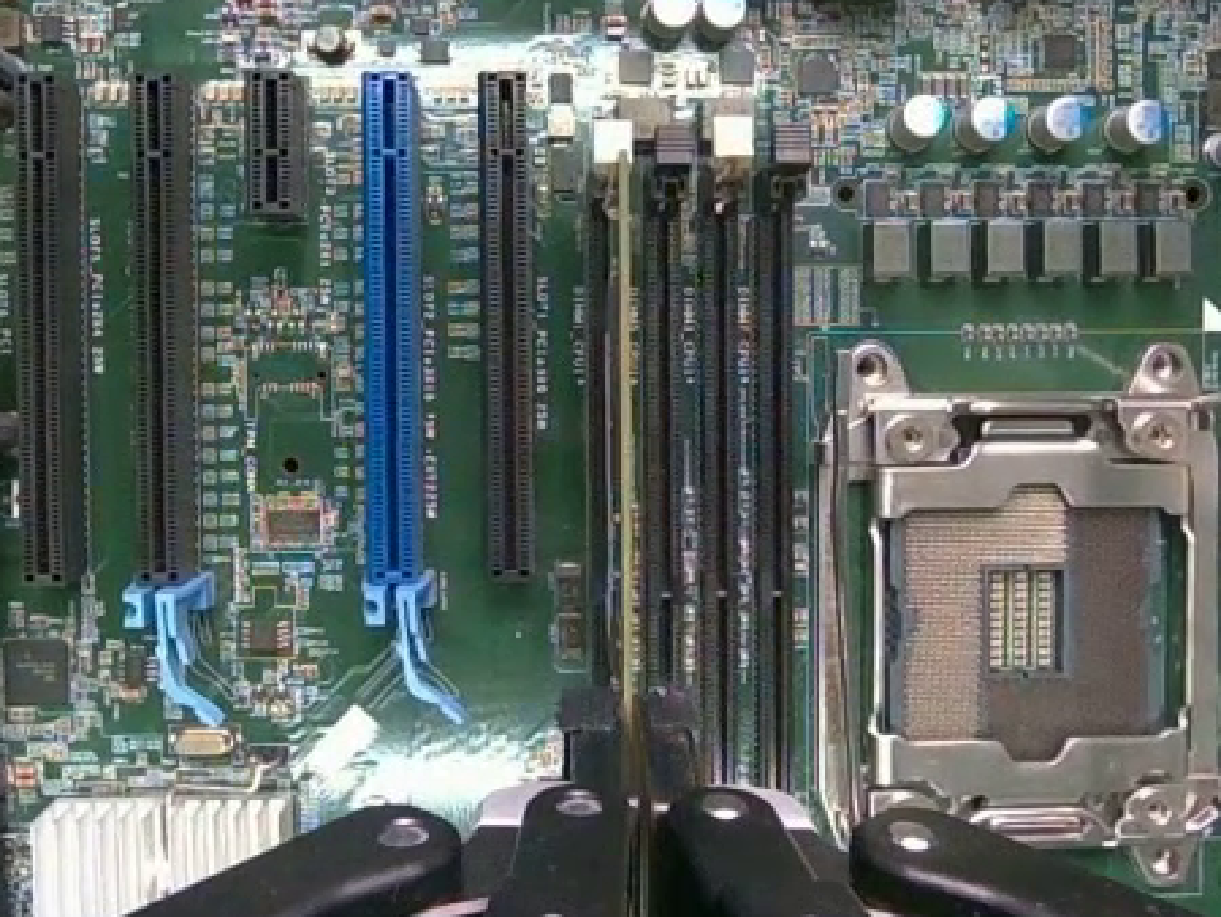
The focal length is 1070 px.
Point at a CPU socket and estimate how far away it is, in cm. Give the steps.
Position in the image: (1037, 530)
Opposite edges: (868, 618), (1220, 609)
Size in the image = √((1220 − 868)² + (618 − 609)²) = 352 px
True size ≈ 6.8 cm
Distance = focal length × true size / size in the image = 1070 × 6.8 / 352 = 20.7 cm
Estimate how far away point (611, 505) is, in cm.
19.5
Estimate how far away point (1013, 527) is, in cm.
19.7
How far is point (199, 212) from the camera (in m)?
0.195
